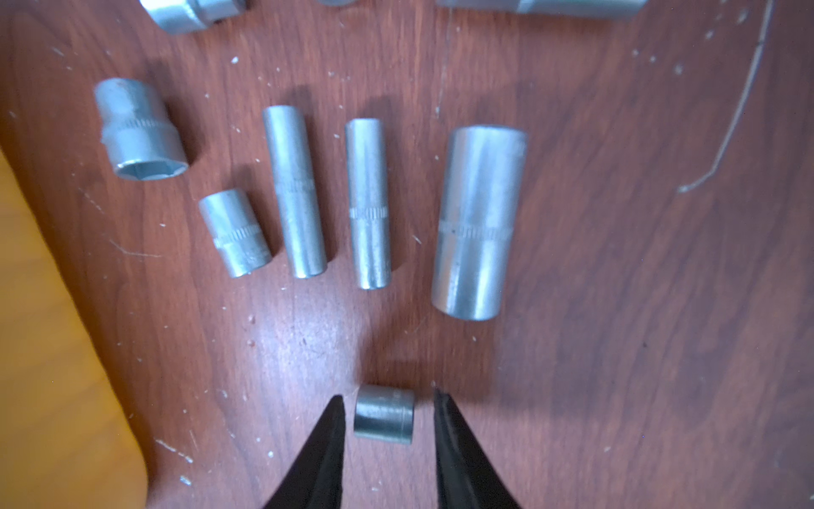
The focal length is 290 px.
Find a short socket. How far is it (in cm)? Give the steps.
Pixel: (384, 415)
Edge pixels: (354, 410), (413, 418)
Span in pixels = √((413 − 354)² + (418 − 410)²) = 60 px
Physical span ≈ 2.0 cm
Distance from the camera = focal length × physical span / span in pixels = 290 × 2.0 / 60 = 9.7 cm
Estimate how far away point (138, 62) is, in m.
0.090
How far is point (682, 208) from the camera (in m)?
0.080
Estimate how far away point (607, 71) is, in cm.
7.5
